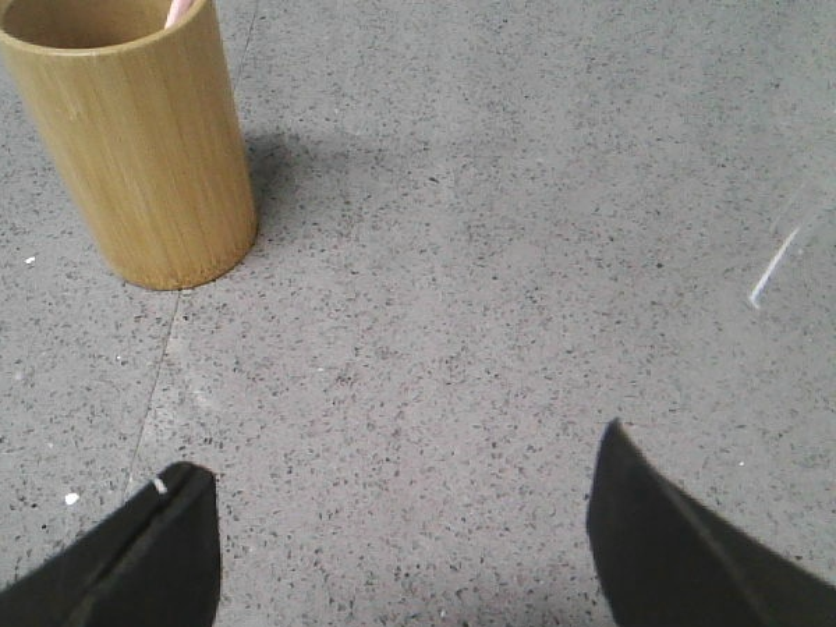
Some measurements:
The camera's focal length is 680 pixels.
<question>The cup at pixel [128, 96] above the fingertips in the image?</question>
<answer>yes</answer>
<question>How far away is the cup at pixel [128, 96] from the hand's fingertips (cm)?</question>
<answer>19.5 centimetres</answer>
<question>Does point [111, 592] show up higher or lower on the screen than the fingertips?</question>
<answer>lower</answer>
